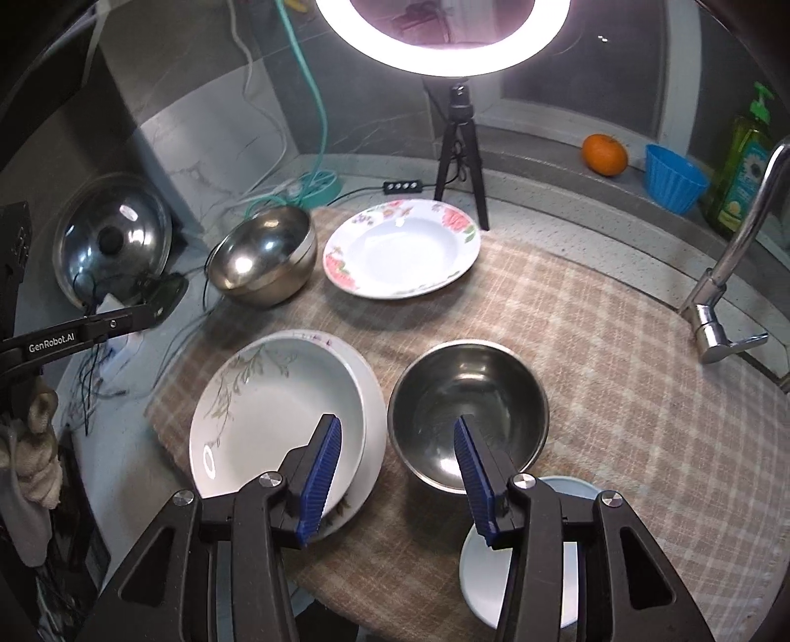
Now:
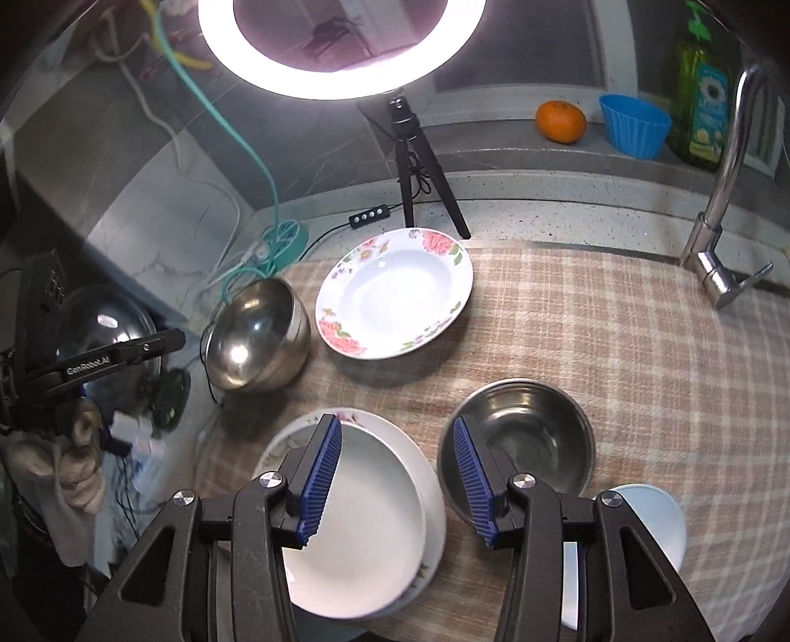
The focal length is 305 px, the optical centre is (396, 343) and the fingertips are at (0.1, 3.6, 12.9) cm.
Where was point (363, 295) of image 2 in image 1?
[374, 245]
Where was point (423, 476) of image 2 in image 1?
[374, 413]
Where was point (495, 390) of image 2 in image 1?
[466, 349]
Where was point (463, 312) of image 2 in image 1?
[458, 283]
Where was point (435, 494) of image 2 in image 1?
[380, 432]
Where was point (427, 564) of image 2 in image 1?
[350, 503]
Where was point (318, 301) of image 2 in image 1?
[330, 240]
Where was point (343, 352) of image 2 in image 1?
[339, 284]
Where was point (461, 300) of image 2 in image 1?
[460, 270]
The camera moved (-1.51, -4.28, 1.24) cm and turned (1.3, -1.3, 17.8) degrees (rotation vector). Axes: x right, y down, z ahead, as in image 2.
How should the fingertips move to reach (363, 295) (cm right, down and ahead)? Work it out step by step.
Same point in image 1: (374, 245)
Lens distortion: too large to triangulate
Estimated depth ≈ 36.0 cm
Right of the camera = (x - centre x) × depth / focal length = (363 - 396) × 36.0 / 305 = -3.9 cm
Down from the camera = (y - centre y) × depth / focal length = (295 - 343) × 36.0 / 305 = -5.7 cm
Offset = (right, down, depth) - fingertips = (-3.9, -5.7, 36.0) - (0.1, 3.6, 12.9) = (-4.0, -9.3, 23.1) cm
Between the fingers? no
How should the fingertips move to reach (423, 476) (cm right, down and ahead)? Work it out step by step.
Same point in image 1: (374, 413)
Lens distortion: too large to triangulate
Estimated depth ≈ 22.5 cm
Right of the camera ≈ 2.1 cm
Down from the camera ≈ 10.5 cm
Offset = (right, down, depth) - fingertips = (2.1, 10.5, 22.5) - (0.1, 3.6, 12.9) = (2.0, 6.9, 9.6) cm
Between the fingers? no
